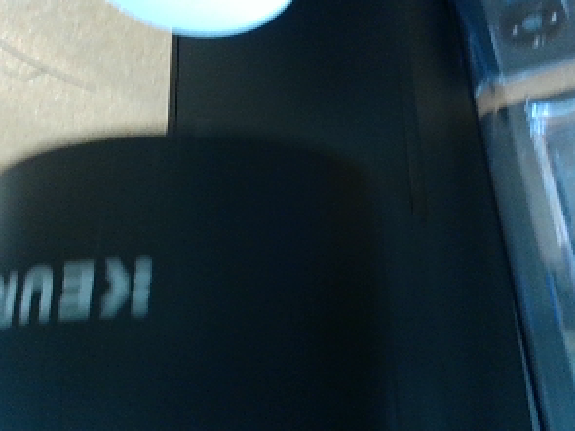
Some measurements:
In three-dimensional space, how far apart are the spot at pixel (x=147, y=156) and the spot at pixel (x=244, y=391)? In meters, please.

0.054 m

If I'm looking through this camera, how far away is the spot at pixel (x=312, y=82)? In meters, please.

0.242 m

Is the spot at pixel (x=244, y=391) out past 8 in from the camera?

Nope

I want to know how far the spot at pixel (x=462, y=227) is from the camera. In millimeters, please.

229 mm

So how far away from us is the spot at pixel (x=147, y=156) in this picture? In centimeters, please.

13.1 cm

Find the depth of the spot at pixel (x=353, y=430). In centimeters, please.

12.4 cm

